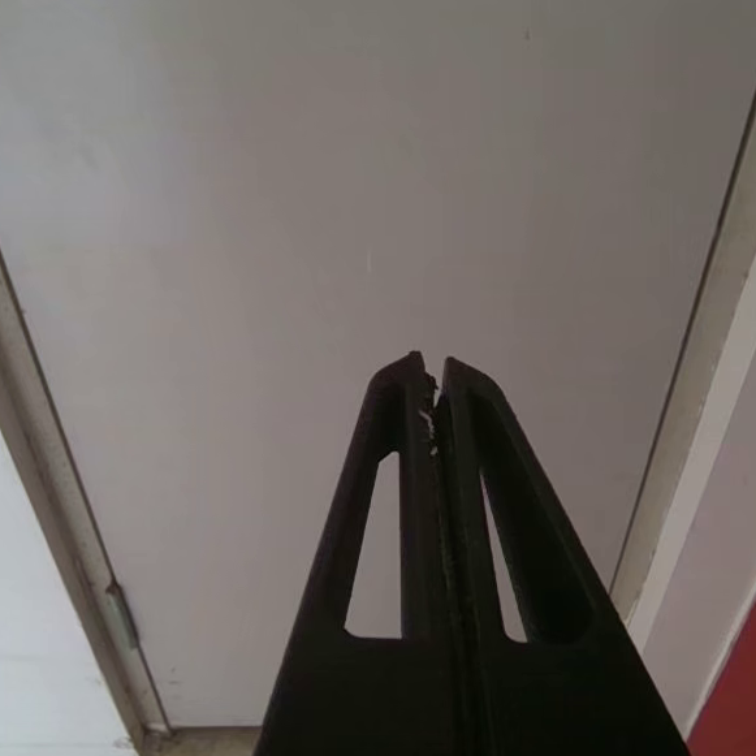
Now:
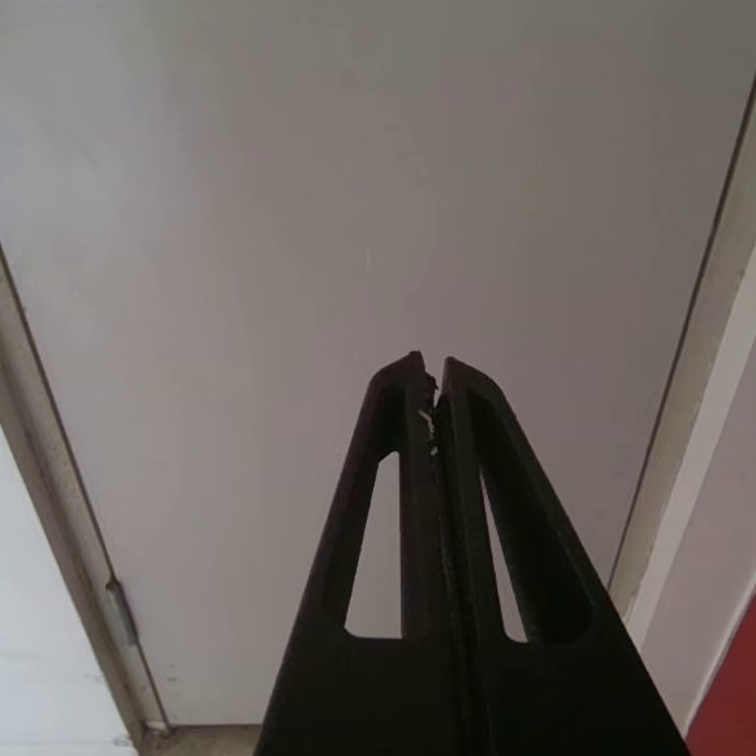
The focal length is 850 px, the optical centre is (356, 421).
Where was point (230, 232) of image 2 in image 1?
[230, 234]
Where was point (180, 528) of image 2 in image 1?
[180, 531]
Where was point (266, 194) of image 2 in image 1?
[266, 197]
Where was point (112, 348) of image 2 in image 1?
[111, 351]
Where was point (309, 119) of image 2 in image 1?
[309, 121]
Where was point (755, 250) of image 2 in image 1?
out of view
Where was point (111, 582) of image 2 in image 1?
[111, 585]
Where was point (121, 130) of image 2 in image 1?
[120, 133]
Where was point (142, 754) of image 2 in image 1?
out of view
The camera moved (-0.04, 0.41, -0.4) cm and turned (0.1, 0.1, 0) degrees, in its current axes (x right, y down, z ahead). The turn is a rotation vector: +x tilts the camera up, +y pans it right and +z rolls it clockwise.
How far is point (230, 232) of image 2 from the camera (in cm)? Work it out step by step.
In image 1: (230, 234)
Lens distortion: small
Corrected for the turn = (230, 234) rotated by (-0.1, -0.1, 0) degrees = (229, 236)
Parallax in y = 236 - 232 = 4 px, too small to triangulate
Depth by eye ≈ 58.5 cm
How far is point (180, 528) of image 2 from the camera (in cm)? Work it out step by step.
In image 1: (180, 531)
Lens distortion: small
Corrected for the turn = (180, 531) rotated by (-0.1, -0.1, 0) degrees = (178, 533)
Parallax in y = 533 - 528 = 5 px, too small to triangulate
Depth by eye ≈ 79.5 cm
